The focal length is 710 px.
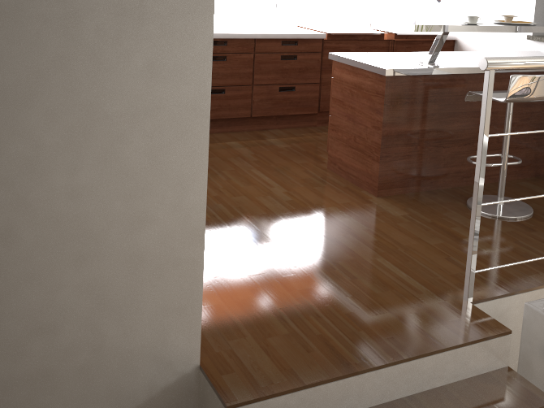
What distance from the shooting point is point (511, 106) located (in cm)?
405

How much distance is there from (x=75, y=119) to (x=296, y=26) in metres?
4.46

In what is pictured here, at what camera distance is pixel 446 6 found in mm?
6380

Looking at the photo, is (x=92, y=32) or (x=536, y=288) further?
(x=536, y=288)

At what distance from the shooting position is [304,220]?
3.94 meters

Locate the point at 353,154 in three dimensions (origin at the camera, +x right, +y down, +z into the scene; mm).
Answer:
(519, -308, 4542)

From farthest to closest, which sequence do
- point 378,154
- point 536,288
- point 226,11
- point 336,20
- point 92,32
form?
1. point 336,20
2. point 226,11
3. point 378,154
4. point 536,288
5. point 92,32

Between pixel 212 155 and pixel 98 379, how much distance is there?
2.73 metres

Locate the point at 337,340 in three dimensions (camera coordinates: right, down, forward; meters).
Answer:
(0.25, 0.50, 2.80)

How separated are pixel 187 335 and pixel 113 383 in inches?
10.6

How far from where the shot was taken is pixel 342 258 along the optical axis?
3500mm

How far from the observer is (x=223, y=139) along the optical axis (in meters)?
5.49

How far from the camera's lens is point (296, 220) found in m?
3.94

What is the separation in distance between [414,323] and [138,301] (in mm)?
1127

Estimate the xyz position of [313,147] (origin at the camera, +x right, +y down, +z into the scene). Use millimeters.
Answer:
(314, -420, 5381)

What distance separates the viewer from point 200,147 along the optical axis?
2.35 meters

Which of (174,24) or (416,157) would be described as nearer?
(174,24)

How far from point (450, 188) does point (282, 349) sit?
2230mm

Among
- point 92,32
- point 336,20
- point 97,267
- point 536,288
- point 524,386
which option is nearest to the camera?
point 92,32

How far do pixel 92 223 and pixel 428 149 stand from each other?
265cm

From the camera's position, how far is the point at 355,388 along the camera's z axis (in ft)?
8.62

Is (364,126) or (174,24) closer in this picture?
(174,24)

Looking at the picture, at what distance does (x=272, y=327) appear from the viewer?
2874mm
